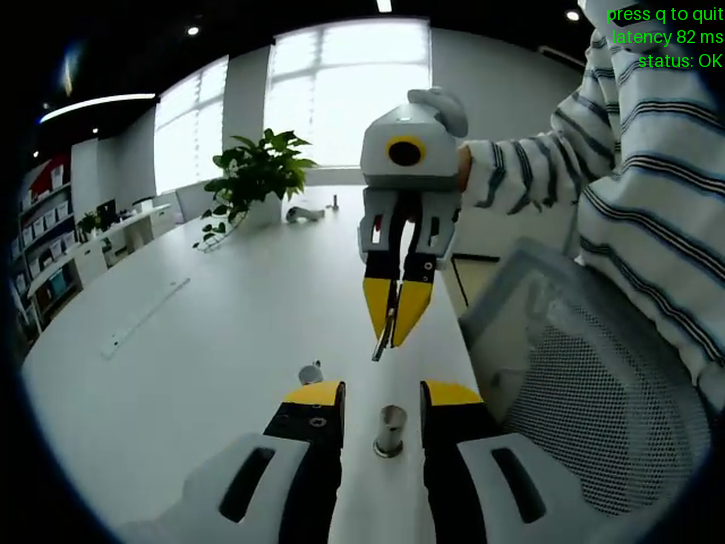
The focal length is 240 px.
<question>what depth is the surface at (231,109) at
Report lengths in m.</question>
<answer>1.906 m</answer>
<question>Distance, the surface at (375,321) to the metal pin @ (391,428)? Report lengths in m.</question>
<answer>0.079 m</answer>
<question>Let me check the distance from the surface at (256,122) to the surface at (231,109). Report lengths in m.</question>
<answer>0.473 m</answer>
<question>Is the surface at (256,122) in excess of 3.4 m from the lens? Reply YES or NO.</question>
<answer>NO</answer>
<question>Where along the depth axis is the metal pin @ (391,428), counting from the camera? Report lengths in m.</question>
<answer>0.144 m</answer>
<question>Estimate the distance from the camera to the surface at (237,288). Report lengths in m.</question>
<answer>0.412 m</answer>
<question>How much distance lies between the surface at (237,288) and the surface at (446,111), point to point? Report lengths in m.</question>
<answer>0.448 m</answer>
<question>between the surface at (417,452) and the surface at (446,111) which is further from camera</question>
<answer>The surface at (417,452)</answer>
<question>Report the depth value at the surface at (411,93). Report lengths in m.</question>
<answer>0.153 m</answer>
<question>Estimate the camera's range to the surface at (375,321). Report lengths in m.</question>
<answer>0.163 m</answer>
